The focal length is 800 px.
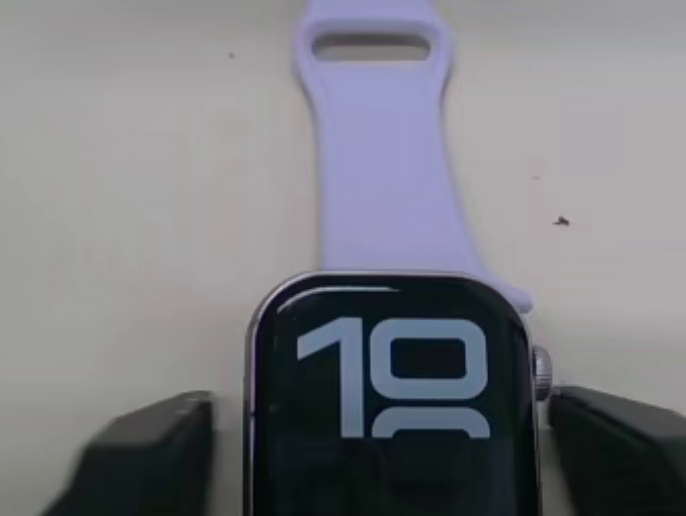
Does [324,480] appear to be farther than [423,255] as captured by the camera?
No

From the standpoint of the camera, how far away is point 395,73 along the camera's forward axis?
0.439 feet

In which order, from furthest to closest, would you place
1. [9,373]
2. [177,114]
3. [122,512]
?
[177,114]
[9,373]
[122,512]

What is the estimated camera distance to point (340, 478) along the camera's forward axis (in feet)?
0.275

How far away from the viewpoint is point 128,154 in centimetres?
12.4

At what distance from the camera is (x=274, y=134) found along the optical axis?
0.416ft

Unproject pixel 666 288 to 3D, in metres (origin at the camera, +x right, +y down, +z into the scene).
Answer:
(0.045, 0.004, 0.113)

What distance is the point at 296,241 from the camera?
0.377 ft

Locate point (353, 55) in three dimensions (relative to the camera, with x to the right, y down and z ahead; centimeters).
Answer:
(0.1, -3.3, 13.7)

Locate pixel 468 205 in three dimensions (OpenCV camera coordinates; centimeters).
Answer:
(1.8, -0.8, 12.0)

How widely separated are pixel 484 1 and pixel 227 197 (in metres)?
0.061

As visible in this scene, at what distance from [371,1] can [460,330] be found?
7.3 centimetres

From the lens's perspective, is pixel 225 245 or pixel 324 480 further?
pixel 225 245

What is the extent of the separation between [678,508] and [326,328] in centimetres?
4.2

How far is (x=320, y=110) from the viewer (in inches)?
5.08

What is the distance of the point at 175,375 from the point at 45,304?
0.83 inches

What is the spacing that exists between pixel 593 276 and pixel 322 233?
0.039 metres

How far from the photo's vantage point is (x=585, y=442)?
0.294 feet

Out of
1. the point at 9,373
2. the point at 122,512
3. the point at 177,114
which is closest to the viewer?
the point at 122,512

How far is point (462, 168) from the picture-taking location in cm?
12.4

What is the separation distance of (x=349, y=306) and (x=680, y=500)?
1.64 inches

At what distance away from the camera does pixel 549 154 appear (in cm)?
12.6
